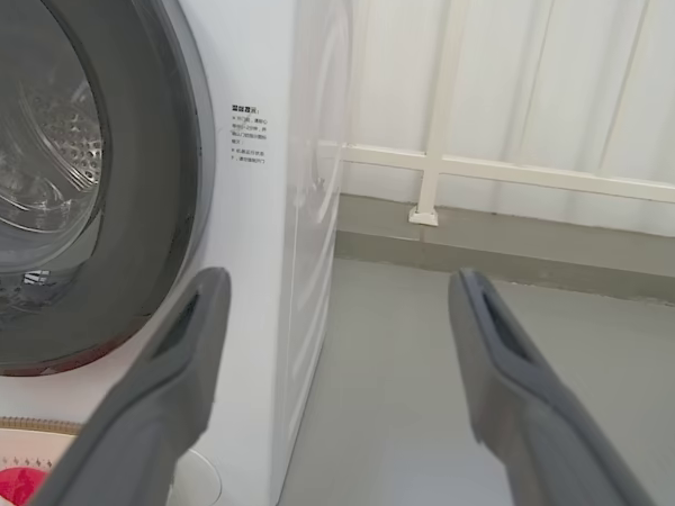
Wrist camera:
How far off is the white railing at (615, 184) from whoever took this picture?
134 cm.
Find the real distance, not the image one, between the white railing at (615, 184) and the point at (572, 337).
43 cm.
Depth reading at the point at (572, 337)?
114 cm.
How far do you reckon the point at (387, 1) is from the point at (12, 220)?
106 cm.
Depth estimate for the point at (396, 136), please.
145 cm.
